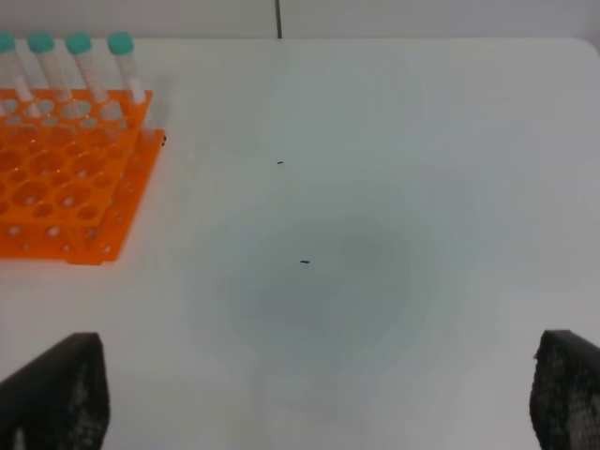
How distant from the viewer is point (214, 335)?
16.99 inches

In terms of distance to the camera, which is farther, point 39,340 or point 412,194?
point 412,194

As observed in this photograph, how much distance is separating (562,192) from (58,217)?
42.9 centimetres

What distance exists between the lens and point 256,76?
648 millimetres

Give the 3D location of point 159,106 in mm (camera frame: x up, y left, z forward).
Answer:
(128, 153, 616)

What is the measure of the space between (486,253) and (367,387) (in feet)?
0.52

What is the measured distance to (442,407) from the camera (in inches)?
15.39

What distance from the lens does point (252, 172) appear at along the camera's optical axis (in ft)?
1.79

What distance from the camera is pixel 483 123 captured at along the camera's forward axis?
0.58 meters

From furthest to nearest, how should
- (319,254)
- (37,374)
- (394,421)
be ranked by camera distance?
(319,254)
(394,421)
(37,374)

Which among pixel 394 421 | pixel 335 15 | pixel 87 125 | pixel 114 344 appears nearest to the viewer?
pixel 394 421

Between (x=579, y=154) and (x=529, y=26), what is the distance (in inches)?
8.29

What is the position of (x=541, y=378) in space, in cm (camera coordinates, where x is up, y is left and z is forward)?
(-3.1, -4.8, 11.6)

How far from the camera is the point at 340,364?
413mm

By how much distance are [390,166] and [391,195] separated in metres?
0.04

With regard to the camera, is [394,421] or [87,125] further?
[87,125]

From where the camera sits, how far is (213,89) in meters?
0.63

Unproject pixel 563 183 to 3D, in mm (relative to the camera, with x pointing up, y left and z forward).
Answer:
(39, -238, 525)

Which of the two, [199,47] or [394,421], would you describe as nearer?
[394,421]

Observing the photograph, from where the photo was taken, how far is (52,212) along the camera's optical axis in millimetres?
448

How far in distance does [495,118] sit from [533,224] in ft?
0.47

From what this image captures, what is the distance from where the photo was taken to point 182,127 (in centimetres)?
59.2

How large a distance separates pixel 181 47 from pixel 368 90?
9.35 inches
